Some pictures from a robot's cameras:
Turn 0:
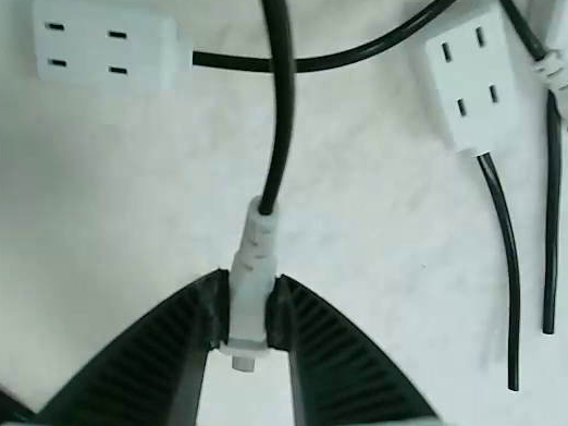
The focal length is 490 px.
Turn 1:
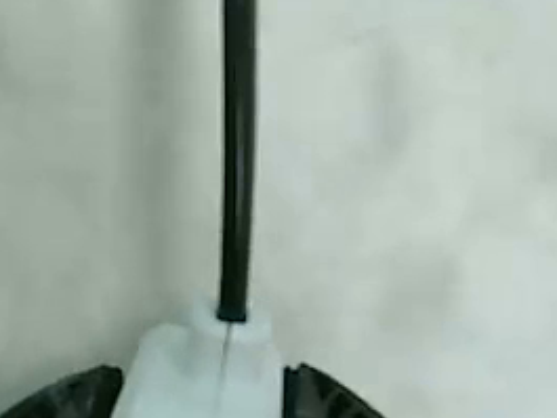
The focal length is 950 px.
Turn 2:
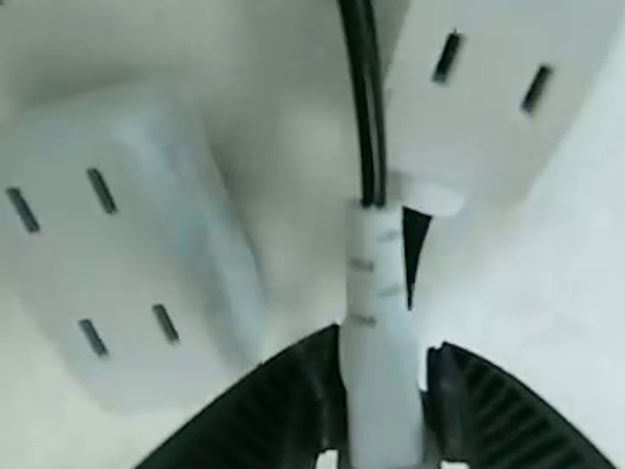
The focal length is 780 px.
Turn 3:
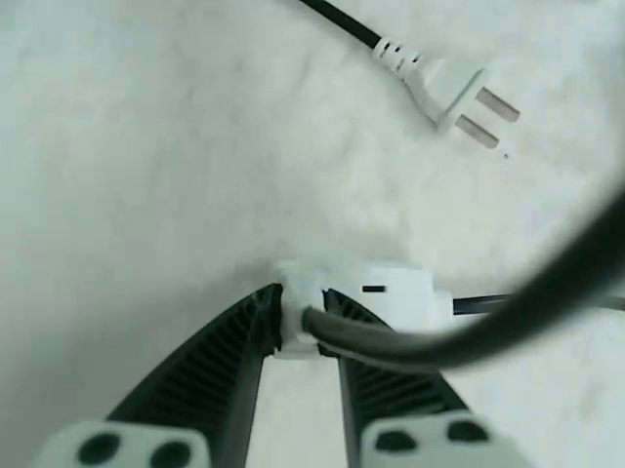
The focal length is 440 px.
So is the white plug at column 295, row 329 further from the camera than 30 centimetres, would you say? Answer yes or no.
no
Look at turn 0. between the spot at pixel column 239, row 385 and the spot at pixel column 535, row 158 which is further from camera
the spot at pixel column 239, row 385
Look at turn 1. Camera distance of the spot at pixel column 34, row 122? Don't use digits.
twelve centimetres
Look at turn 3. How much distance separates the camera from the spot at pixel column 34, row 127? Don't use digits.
fifteen centimetres
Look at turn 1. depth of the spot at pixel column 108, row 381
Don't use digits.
twelve centimetres
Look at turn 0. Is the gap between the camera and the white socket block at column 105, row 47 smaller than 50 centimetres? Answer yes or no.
yes
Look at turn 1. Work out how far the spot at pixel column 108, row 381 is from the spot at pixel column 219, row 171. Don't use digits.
three centimetres
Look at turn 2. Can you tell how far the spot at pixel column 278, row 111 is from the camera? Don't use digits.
thirteen centimetres
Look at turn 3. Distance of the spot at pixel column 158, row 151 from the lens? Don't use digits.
fifteen centimetres
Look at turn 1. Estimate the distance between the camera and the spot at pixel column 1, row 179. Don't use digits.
twelve centimetres
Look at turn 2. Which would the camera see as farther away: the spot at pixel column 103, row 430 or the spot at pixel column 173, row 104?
the spot at pixel column 103, row 430
